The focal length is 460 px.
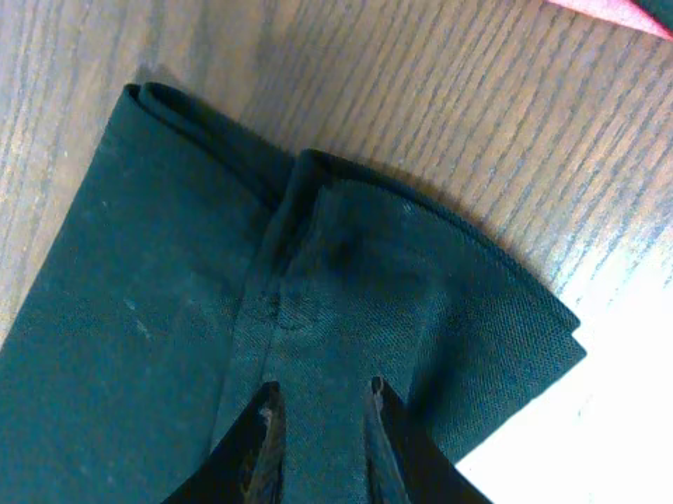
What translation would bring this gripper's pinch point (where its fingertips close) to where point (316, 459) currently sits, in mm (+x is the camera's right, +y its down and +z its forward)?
(-4, 41, 69)

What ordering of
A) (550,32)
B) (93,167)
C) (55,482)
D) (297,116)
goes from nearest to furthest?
(550,32) < (297,116) < (93,167) < (55,482)

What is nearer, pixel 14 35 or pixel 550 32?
pixel 550 32

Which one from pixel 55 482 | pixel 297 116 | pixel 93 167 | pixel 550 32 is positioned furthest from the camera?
pixel 55 482

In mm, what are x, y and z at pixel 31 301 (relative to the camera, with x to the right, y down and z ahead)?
(-132, 22, 191)

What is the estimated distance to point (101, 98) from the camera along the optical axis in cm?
16.9

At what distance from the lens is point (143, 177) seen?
167 millimetres

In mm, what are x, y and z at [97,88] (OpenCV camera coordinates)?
(-91, -62, 169)

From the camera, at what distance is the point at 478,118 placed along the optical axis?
0.137m

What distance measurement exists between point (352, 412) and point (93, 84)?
0.509 feet

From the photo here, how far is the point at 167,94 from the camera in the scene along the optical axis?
160 millimetres

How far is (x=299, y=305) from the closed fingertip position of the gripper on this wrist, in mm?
64

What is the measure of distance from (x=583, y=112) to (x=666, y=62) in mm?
23

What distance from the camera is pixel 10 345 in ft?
0.652

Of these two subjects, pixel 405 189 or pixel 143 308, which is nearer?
pixel 405 189

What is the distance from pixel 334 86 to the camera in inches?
5.76

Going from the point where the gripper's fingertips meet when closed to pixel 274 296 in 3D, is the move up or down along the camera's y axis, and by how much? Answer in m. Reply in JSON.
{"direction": "up", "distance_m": 0.019}

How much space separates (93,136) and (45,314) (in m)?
0.080

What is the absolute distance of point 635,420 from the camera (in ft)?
0.454

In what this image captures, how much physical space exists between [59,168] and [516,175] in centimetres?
17.1

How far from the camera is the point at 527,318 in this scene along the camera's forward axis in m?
0.139

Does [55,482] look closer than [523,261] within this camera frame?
No

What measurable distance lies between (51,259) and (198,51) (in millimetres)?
106

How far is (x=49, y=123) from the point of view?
6.96 inches

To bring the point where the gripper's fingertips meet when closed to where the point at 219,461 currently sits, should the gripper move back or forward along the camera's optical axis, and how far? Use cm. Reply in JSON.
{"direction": "back", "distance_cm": 3.3}

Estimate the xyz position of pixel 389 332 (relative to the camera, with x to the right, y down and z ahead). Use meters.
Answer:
(0.017, 0.026, 0.150)

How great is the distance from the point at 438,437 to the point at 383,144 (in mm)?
98
